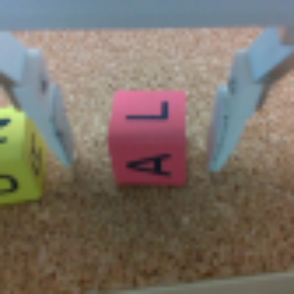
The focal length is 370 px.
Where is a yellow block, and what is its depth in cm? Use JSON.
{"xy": [22, 152], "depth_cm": 16.5}
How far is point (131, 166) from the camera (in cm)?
17.7
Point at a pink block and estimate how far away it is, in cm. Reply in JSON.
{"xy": [148, 131], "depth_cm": 16.6}
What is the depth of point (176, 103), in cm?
17.5
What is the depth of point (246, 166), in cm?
19.2
